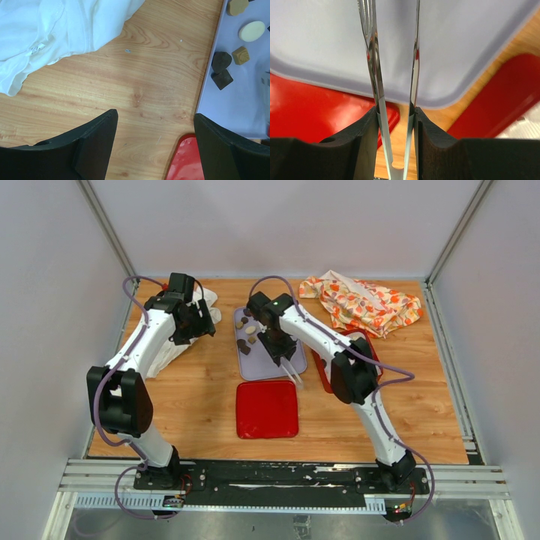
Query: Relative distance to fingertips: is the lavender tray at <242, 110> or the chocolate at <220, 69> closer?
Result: the chocolate
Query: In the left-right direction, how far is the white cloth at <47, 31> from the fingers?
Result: left: 11.8 cm
